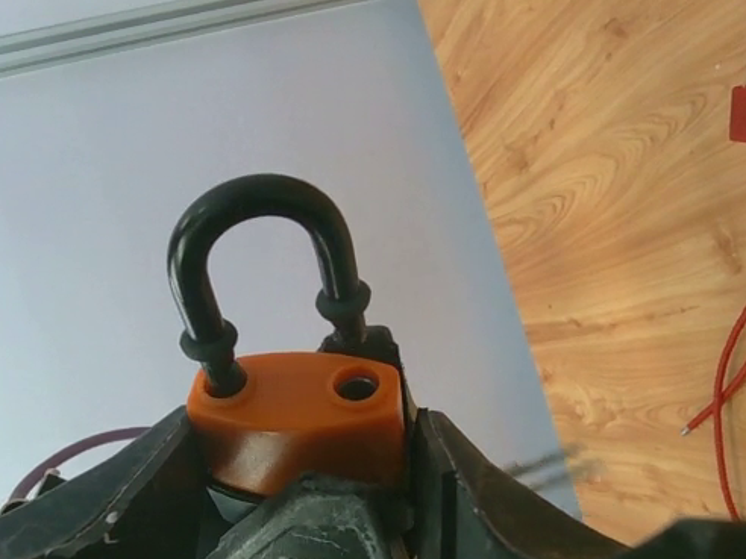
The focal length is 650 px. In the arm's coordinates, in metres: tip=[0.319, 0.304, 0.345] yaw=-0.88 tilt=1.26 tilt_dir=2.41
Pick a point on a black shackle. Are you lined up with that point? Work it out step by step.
Black shackle: at (264, 194)
Where the gripper would land if it went straight down: right of the picture
Gap right in the picture: about -0.017 m
Gap up in the picture: about 0.056 m
Picture right, in the arm's axes = (cos(yaw), sin(yaw)) = (cos(-0.88), sin(-0.88)) = (0.637, -0.771)
Picture up, in the arm's axes = (-sin(yaw), cos(yaw)) = (0.771, 0.637)
Move = gap right * picture right + gap up * picture up = -0.017 * (0.637, -0.771) + 0.056 * (0.771, 0.637) = (0.032, 0.049) m
Goal = tip + move = (0.319, 0.304) + (0.032, 0.049) = (0.351, 0.353) m
Length of the move = sqrt(0.032^2 + 0.049^2) = 0.059 m
Lined up (within 0.02 m)? 0.059 >= 0.02, so no
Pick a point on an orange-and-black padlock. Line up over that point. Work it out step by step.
Orange-and-black padlock: at (291, 412)
Where the gripper would land if it went straight down: right of the picture
Gap right in the picture: about 0.009 m, ignoring height (the point only appears left of the landing spot because of the viewpoint)
Gap up in the picture: about 0.024 m
Picture right, in the arm's axes = (cos(yaw), sin(yaw)) = (cos(-0.88), sin(-0.88)) = (0.637, -0.771)
Picture up, in the arm's axes = (-sin(yaw), cos(yaw)) = (0.771, 0.637)
Move = gap right * picture right + gap up * picture up = 0.009 * (0.637, -0.771) + 0.024 * (0.771, 0.637) = (0.024, 0.008) m
Goal = tip + move = (0.319, 0.304) + (0.024, 0.008) = (0.343, 0.312) m
Length of the move = sqrt(0.024^2 + 0.008^2) = 0.025 m
Lined up before moving (within 0.02 m)? 0.025 >= 0.02, so no
